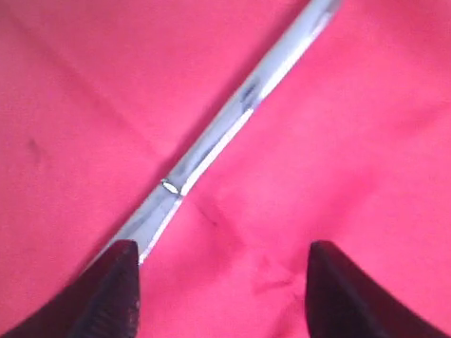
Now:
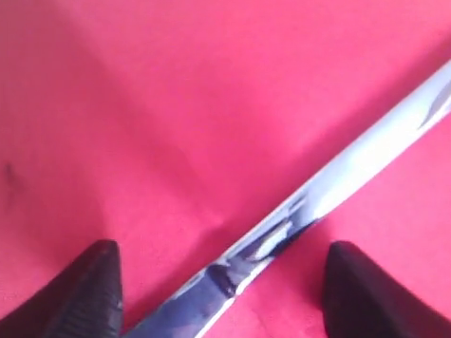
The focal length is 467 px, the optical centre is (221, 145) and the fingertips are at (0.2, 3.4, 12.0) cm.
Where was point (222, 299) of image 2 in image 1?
[174, 199]
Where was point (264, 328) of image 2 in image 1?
[203, 214]
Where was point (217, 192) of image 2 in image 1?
[162, 134]
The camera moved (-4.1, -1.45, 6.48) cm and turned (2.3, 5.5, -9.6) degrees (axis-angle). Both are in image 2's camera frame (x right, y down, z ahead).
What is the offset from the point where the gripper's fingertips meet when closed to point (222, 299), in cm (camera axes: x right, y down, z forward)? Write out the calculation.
Same point in image 1: (174, 199)
Lens distortion: small
Corrected for the turn = (174, 199) rotated by (-2.3, -5.5, 9.6) degrees = (118, 206)
Shift in x = 118 − 222 = -104 px
Pixels from centre = 118 − 221 = -103 px
Depth = (focal length × move right − pixels from centre × move ahead) ÷ shift = (467 × (-4.1) − (-103) × 6.48) ÷ (-104) = (-1914.7 − (-667.44)) ÷ (-104) = -1247.26 ÷ (-104) = 12.0 cm
Right of the camera = (x − centre x) × depth ÷ focal length = (222 − 221) × 12.0 ÷ 467 = 0.0 cm
Down from the camera = (y − centre y) × depth ÷ focal length = (299 − 145) × 12.0 ÷ 467 = 4.0 cm
From the fingertips = (right, down, depth) − fingertips = (0.0, 4.0, 12.0) − (0.2, 3.4, 12.0) = (-0.2, 0.6, 0.0) cm
Is that point where the fingertips would close? yes
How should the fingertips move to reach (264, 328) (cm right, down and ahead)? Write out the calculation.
Same point in image 1: (203, 214)
Lens distortion: small
Corrected for the turn = (203, 214) rotated by (-2.3, -5.5, 9.6) degrees = (145, 226)
Shift in x = 145 − 264 = -119 px
Pixels from centre = 145 − 221 = -76 px
Depth = (focal length × move right − pixels from centre × move ahead) ÷ shift = (467 × (-4.1) − (-76) × 6.48) ÷ (-119) = (-1914.7 − (-492.48)) ÷ (-119) = -1422.22 ÷ (-119) = 12.0 cm
Right of the camera = (x − centre x) × depth ÷ focal length = (264 − 221) × 12.0 ÷ 467 = 1.1 cm
Down from the camera = (y − centre y) × depth ÷ focal length = (328 − 145) × 12.0 ÷ 467 = 4.7 cm
From the fingertips = (right, down, depth) − fingertips = (1.1, 4.7, 12.0) − (0.2, 3.4, 12.0) = (0.9, 1.3, 0.0) cm
Is that point where the fingertips would close? maybe
